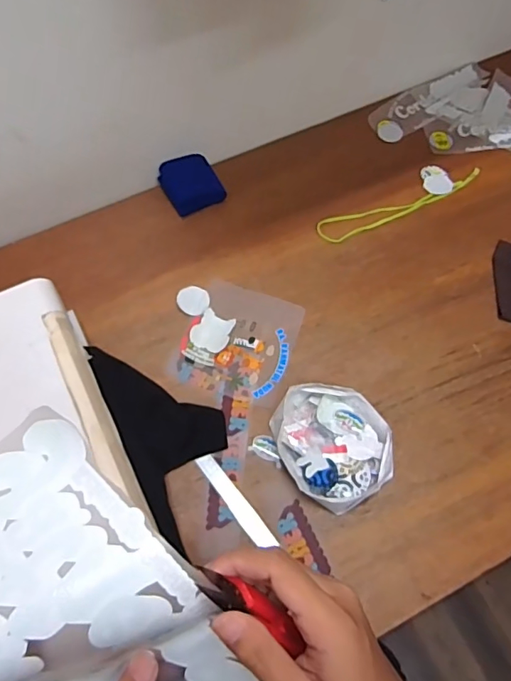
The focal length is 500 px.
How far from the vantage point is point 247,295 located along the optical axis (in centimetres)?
93.7

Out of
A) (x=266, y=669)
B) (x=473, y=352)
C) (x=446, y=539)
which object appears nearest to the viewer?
(x=266, y=669)

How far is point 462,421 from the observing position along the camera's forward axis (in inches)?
32.97

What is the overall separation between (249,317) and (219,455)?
0.259 meters

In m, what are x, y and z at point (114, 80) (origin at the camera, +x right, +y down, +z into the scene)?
(-0.262, -0.482, 0.911)

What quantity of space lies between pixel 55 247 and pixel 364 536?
0.797 metres

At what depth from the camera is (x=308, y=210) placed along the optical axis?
3.357 feet

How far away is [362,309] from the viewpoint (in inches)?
36.38

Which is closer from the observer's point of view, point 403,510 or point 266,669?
point 266,669

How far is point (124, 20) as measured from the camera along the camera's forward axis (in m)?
0.848

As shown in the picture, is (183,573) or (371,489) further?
(371,489)

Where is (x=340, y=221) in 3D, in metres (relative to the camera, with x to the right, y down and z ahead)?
(0.170, -0.240, 1.010)

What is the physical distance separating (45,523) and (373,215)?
0.907 meters

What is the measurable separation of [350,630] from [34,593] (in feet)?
0.516

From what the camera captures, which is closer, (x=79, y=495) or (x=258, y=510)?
(x=79, y=495)

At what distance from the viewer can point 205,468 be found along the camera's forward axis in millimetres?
793

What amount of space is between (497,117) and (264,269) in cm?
66.4

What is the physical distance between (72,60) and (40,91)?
0.253 feet

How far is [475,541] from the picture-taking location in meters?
0.759

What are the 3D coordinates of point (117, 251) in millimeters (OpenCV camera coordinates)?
(-280, -180, 996)

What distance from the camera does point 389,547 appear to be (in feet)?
2.471

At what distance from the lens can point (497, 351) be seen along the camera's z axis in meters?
0.891

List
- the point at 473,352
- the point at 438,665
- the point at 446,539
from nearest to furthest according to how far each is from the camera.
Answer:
the point at 446,539
the point at 473,352
the point at 438,665
